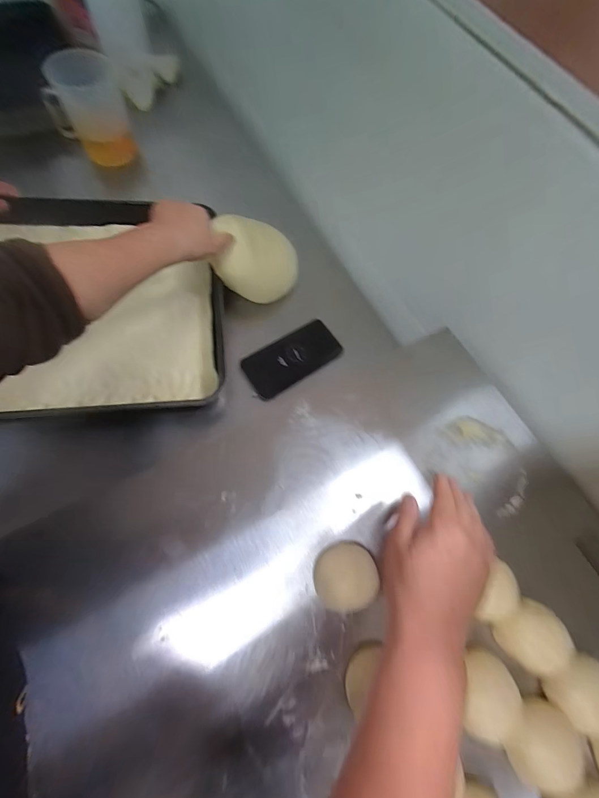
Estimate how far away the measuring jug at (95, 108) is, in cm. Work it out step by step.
Edges: (61, 50), (114, 168)
Real size across the line of sight ≈ 24.4 cm
Apparent size = √((114 - 61)² + (168 - 50)²) = 129 px
Focal length ≈ 350 px
Depth = focal length · real size / apparent size = 350 · 24.4 / 129 = 66.2 cm
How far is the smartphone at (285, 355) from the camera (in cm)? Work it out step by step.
Edges: (249, 384), (332, 333)
Real size across the line of sight ≈ 16.2 cm
Apparent size = √((332 - 249)² + (384 - 333)²) = 97 px
Depth = focal length · real size / apparent size = 350 · 16.2 / 97 = 58.5 cm
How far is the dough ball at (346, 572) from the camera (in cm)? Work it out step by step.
Edges: (346, 540), (346, 614)
Real size across the line of sight ≈ 7.5 cm
Apparent size = 614 - 540 = 74 px
Depth = focal length · real size / apparent size = 350 · 7.5 / 74 = 35.5 cm
